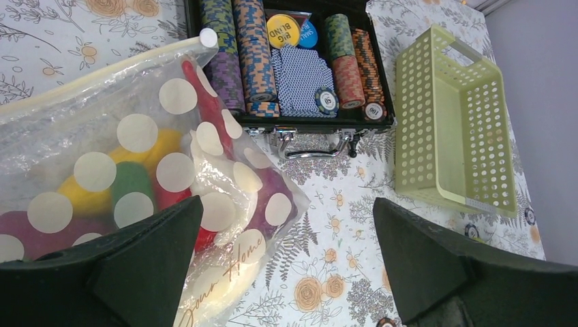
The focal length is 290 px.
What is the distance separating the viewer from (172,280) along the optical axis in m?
0.114

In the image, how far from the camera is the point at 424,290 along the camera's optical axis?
0.305ft

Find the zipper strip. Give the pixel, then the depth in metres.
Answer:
[103,71], 0.219 metres

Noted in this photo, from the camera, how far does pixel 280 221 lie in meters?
0.257

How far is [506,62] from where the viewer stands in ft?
2.481

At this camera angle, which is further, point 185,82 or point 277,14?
point 277,14

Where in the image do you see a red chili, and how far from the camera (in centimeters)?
(198, 89), 24.3 centimeters

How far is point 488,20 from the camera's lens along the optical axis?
793 mm

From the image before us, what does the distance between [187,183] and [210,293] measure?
87 mm

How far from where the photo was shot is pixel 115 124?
0.223 m

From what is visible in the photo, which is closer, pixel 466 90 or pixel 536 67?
pixel 466 90

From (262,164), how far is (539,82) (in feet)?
2.575

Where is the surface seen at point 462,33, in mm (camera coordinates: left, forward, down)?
(-417, 704, -324)

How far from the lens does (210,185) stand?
22.4 cm

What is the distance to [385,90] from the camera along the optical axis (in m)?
0.461

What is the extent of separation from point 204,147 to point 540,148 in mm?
810

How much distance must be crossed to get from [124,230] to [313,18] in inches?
16.99

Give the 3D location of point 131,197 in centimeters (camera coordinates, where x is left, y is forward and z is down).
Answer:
(11.8, 21.7, 2.3)

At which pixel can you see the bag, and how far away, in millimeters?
(225, 205), 225 millimeters
